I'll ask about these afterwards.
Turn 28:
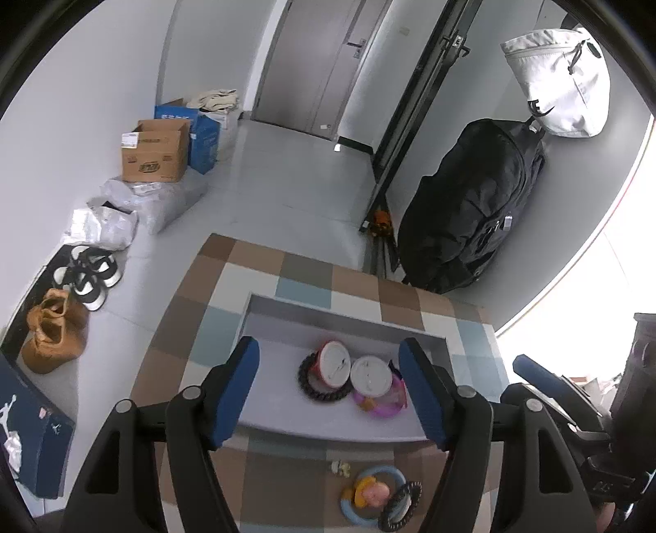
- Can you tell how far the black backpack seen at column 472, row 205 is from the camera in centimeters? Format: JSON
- {"result_cm": 42}
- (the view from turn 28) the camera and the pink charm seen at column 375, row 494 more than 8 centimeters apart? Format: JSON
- {"result": true}
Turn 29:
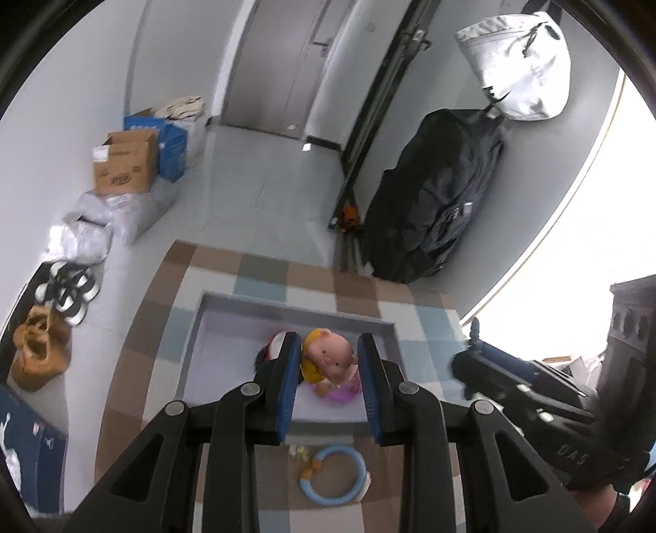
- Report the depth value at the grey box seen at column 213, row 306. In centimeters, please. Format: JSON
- {"result_cm": 20}
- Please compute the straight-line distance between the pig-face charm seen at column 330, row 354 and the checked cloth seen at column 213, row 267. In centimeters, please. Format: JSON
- {"result_cm": 23}
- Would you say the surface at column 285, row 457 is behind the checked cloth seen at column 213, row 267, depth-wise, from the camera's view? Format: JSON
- {"result": false}
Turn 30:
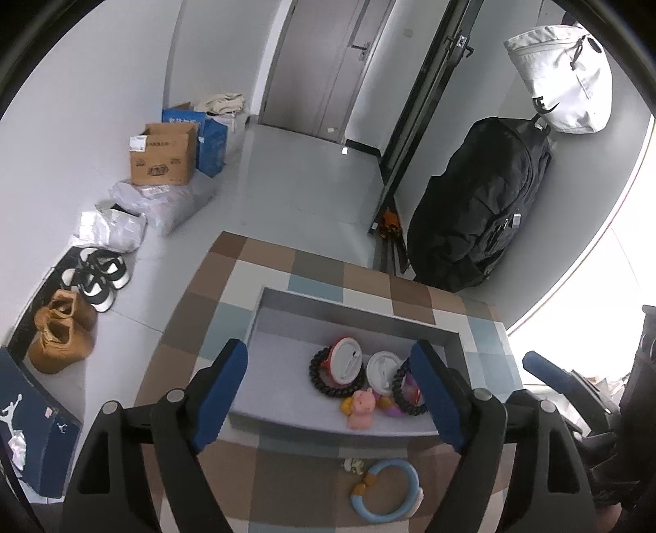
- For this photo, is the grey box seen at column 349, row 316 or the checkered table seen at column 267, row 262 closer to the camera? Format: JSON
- {"result": "grey box"}
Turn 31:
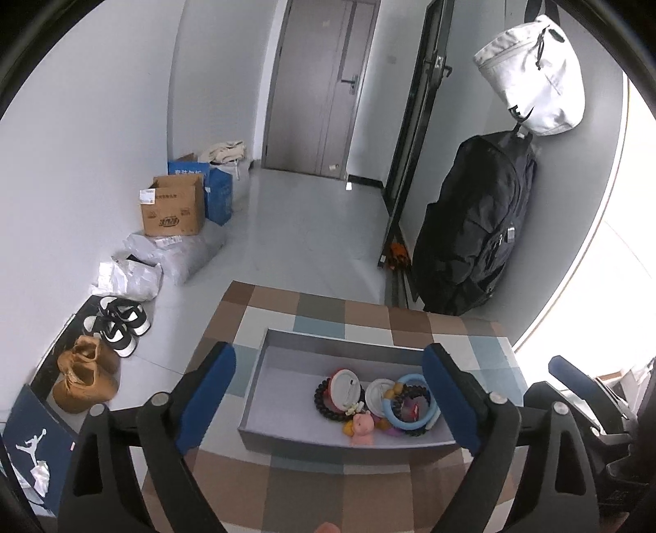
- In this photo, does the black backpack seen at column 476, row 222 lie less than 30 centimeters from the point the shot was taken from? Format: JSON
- {"result": false}
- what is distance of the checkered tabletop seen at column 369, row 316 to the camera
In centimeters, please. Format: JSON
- {"result_cm": 34}
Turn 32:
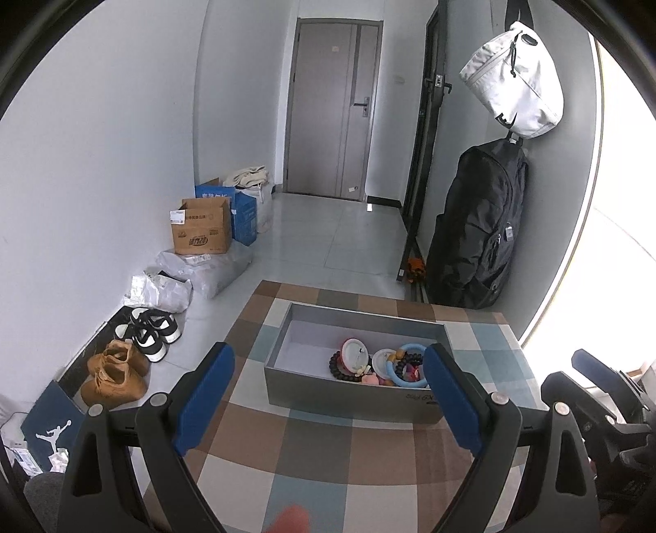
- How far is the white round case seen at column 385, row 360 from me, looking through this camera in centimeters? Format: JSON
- {"result_cm": 28}
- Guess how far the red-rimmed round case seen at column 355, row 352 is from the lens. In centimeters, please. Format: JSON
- {"result_cm": 28}
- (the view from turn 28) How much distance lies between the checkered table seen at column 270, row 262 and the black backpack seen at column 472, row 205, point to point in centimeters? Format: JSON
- {"result_cm": 39}
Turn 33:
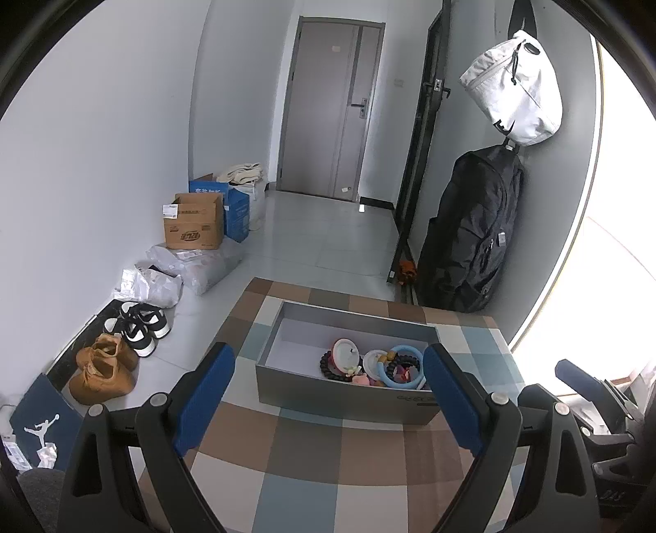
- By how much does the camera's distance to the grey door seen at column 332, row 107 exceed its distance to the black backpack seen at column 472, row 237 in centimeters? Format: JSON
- {"result_cm": 155}
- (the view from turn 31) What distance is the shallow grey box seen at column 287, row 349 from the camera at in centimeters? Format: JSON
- {"result_cm": 23}
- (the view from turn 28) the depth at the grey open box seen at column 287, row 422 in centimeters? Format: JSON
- {"result_cm": 18}
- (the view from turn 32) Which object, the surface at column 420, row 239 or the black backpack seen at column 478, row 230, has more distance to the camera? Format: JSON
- {"result": "surface at column 420, row 239"}
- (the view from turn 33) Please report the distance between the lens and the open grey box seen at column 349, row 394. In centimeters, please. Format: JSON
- {"result_cm": 20}
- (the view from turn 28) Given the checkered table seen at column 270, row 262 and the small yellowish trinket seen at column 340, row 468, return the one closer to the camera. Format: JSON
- {"result": "small yellowish trinket"}
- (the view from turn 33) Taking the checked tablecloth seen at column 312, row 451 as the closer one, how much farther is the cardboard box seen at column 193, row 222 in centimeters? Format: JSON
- {"result_cm": 78}
